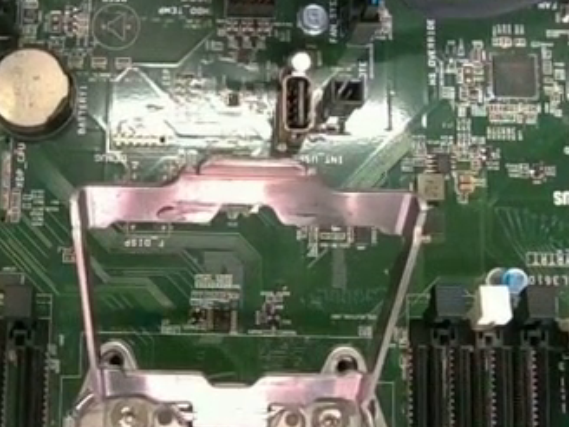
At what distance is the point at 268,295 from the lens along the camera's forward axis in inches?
6.63

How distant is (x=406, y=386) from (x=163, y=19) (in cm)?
10.9

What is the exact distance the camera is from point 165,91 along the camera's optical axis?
17.4 centimetres

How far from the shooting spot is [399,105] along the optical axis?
182 millimetres

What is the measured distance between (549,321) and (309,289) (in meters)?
0.054

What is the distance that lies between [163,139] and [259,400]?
0.068 m

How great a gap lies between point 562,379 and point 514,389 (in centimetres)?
1.1

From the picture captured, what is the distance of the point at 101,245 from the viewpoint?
0.165 metres

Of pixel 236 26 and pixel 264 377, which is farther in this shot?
pixel 236 26

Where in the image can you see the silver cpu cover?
[243,205]

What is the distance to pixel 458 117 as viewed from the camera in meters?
0.184

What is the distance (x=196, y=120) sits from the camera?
6.86 inches

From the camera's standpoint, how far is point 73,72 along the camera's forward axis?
17.2 centimetres

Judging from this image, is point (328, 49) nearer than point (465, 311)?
No

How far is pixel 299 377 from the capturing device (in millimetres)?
161

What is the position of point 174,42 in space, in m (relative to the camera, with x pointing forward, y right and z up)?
(0.177, -0.028, 0.044)

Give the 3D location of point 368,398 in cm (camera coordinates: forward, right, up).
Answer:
(16.4, 2.0, -4.4)
